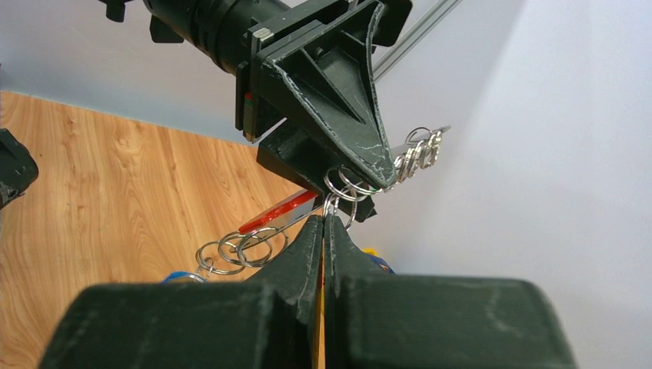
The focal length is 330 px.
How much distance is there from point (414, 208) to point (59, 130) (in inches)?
29.79

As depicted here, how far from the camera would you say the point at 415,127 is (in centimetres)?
86.9

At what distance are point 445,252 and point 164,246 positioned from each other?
2.015 ft

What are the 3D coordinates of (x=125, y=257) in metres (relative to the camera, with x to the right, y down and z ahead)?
(-0.297, 0.112, 0.493)

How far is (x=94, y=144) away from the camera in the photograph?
0.573m

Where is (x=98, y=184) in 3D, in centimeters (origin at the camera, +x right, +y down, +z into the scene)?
(-36.5, 0.2, 53.2)

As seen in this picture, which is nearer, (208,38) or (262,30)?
(262,30)

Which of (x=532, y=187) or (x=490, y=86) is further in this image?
(x=490, y=86)

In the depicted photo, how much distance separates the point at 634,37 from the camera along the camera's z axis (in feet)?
2.048

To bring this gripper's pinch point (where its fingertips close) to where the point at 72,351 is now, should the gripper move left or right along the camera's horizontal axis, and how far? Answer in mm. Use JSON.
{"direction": "left", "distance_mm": 17}

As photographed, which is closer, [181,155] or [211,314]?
[211,314]

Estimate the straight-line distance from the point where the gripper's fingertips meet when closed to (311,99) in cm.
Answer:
6.1

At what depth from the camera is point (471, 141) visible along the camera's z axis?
78.2 cm

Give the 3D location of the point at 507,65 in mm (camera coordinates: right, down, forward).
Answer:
(424, -269, 752)

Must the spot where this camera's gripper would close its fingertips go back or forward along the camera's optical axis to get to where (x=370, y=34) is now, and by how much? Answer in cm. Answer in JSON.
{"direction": "forward", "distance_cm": 3.8}

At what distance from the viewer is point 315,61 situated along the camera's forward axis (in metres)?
0.176

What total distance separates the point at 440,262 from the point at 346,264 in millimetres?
779

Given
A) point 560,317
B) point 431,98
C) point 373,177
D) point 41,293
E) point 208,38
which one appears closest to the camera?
point 373,177

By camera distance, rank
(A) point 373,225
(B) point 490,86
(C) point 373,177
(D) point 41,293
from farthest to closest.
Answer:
(A) point 373,225 > (B) point 490,86 > (D) point 41,293 > (C) point 373,177

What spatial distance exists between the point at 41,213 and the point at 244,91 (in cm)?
45.1

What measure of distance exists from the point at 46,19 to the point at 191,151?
0.320 meters

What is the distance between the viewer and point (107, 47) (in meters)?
0.587

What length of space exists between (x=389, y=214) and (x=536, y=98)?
43.0 cm

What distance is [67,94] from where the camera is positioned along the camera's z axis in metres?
0.620

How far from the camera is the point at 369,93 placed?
0.176m

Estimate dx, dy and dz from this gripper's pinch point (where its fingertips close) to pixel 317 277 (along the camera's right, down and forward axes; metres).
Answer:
(0.005, 0.007, -0.064)

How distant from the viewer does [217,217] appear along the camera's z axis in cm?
66.8
